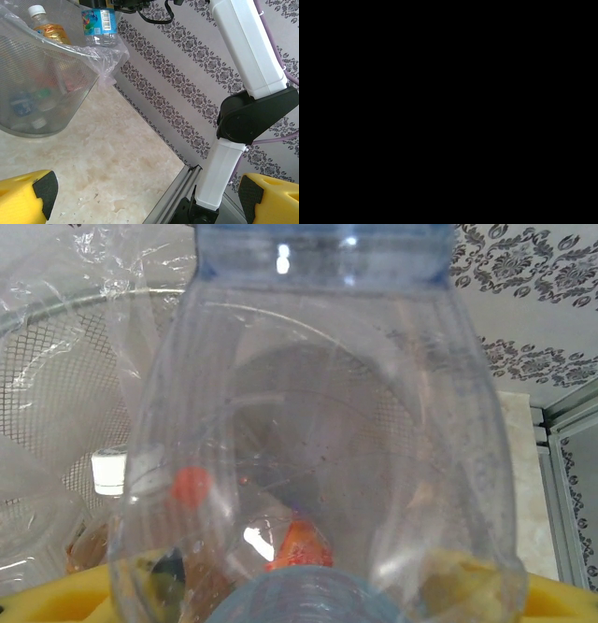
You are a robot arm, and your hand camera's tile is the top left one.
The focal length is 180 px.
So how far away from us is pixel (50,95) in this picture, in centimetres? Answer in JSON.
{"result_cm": 36.4}
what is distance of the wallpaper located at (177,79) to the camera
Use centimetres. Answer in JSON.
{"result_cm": 76.0}
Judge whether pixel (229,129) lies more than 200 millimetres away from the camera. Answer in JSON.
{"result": true}
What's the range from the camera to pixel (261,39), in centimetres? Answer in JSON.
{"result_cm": 27.1}
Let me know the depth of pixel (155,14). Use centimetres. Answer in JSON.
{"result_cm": 74.7}
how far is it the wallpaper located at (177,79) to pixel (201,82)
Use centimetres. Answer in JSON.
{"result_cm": 9.8}
